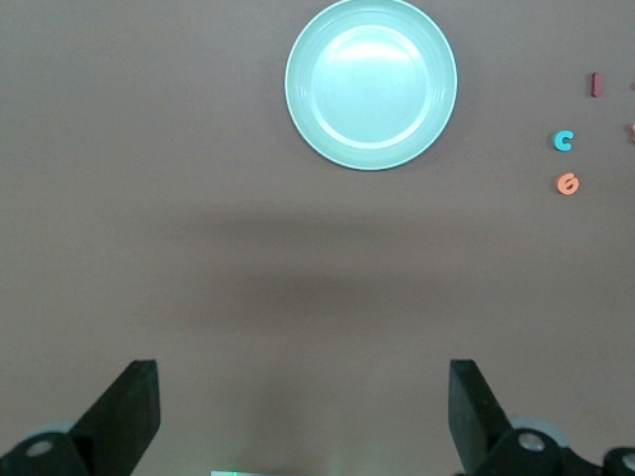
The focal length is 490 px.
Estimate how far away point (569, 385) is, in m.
0.656
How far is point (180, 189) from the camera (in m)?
0.611
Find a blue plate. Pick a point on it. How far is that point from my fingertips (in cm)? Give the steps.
Where the fingertips would meet: at (305, 370), depth ≈ 16.4 cm
Blue plate: at (371, 76), depth ≈ 57.9 cm
Forward = object depth − fingertip depth = 57.9 − 16.4 = 41.5 cm
Right of the fingertips ≈ 5.1 cm
Down from the fingertips ≈ -18.9 cm
Distance = √(forward² + right² + down²) = √(41.5² + 5.1² + (-18.9)²) = 45.9 cm
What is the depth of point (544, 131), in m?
0.598
